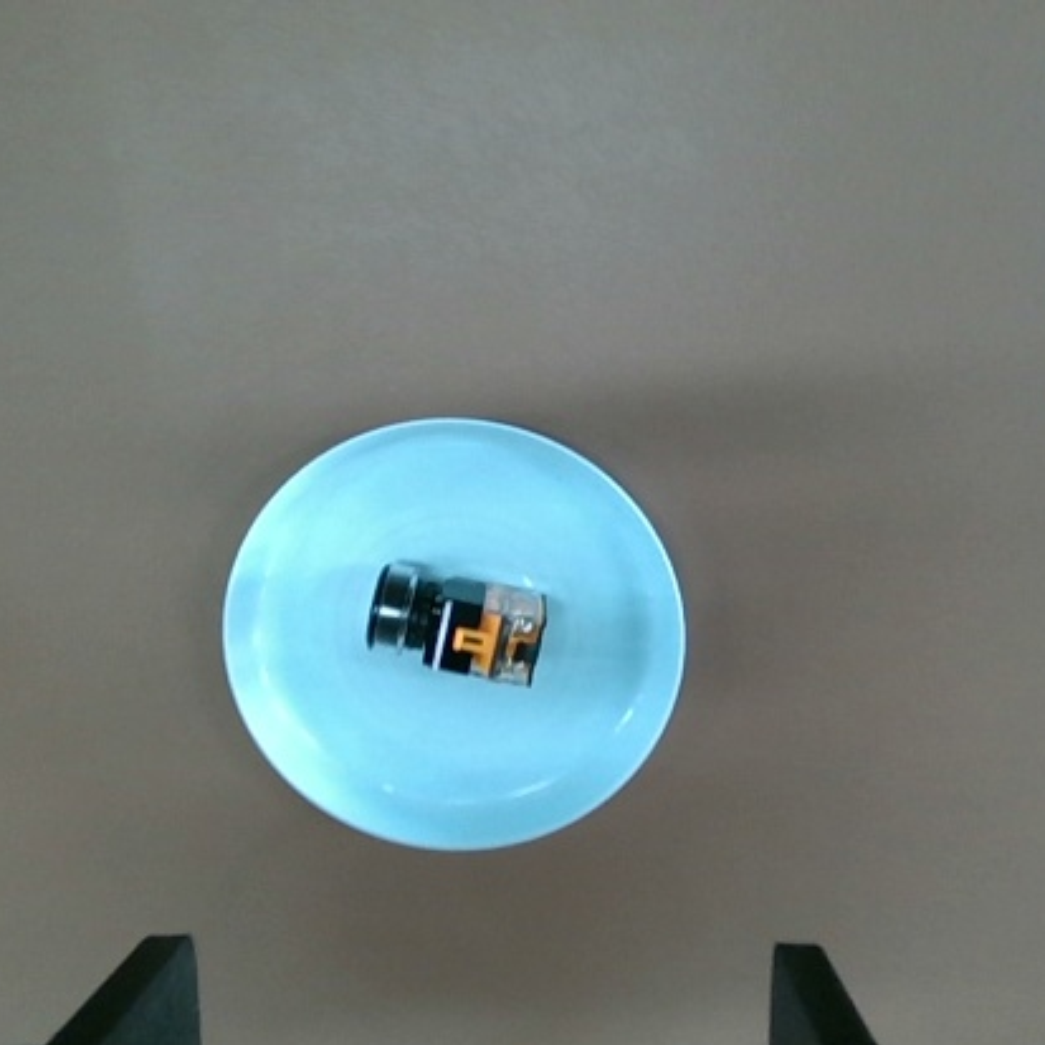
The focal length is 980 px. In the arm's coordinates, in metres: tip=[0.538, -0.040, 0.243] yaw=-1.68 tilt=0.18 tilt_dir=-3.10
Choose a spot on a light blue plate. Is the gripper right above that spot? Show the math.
Light blue plate: pixel (418, 757)
Where the gripper would land: (506, 595)
Error right in the picture ≈ -0.041 m
Error up in the picture ≈ -0.079 m
Picture right, in the arm's axes = (cos(yaw), sin(yaw)) = (cos(-1.68), sin(-1.68)) = (-0.109, -0.994)
Picture up, in the arm's axes = (-sin(yaw), cos(yaw)) = (0.994, -0.109)
Move = error right × picture right + error up × picture up = -0.041 × (-0.109, -0.994) + (-0.079) × (0.994, -0.109) = (-0.074, 0.049) m
Goal = tip + move = (0.538, -0.040) + (-0.074, 0.049) = (0.464, 0.009) m
Distance to move = √((-0.074)² + 0.049²) = 0.089 m
Lined up (within 0.02 m)? 0.089 ≥ 0.02, so no
